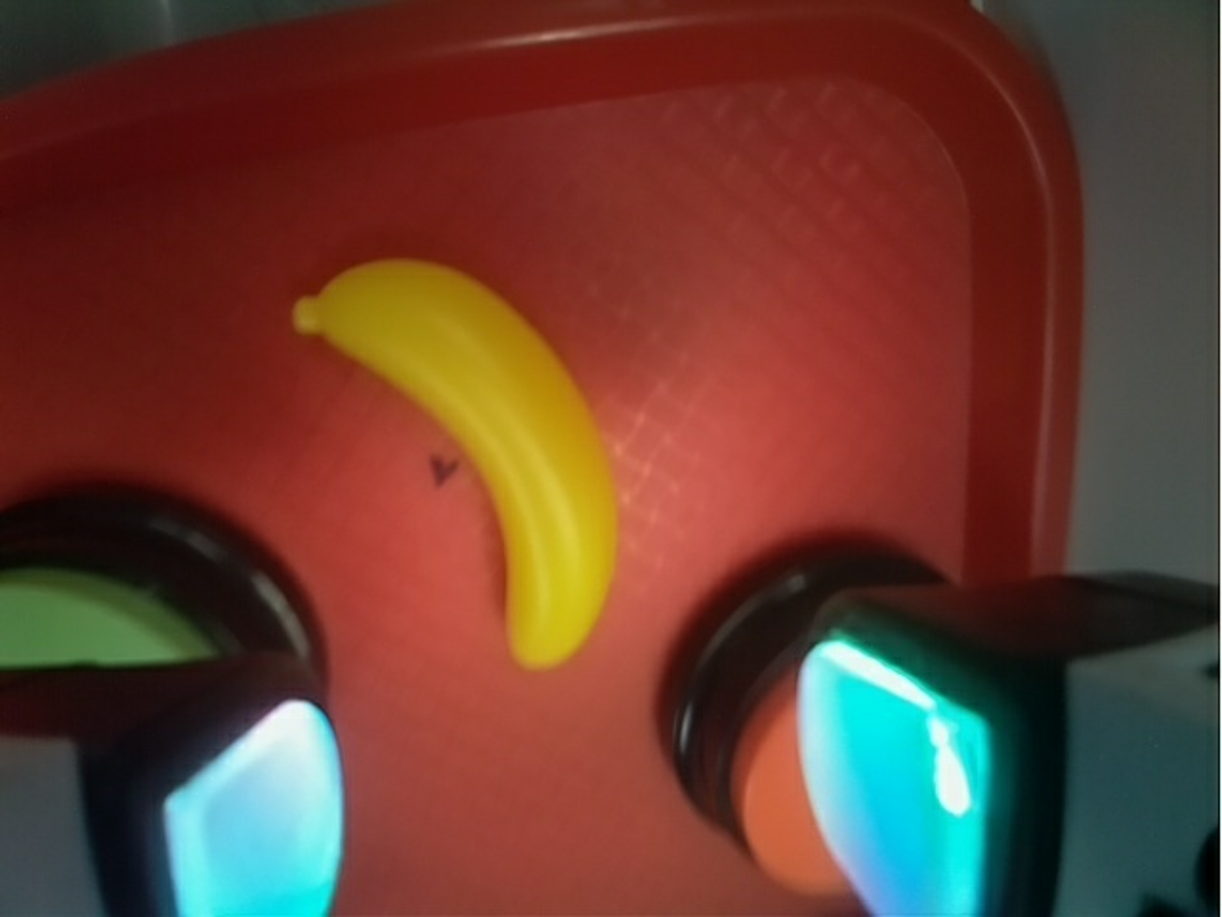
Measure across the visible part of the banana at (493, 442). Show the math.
True size ~ 7.5 cm
Opposite edges: (373, 262), (602, 606)
Size in the image = sqrt((602 - 373)**2 + (606 - 262)**2) = 413 px
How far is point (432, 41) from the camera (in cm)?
9.7
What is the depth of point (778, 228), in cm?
12.9
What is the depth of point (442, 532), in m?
0.134
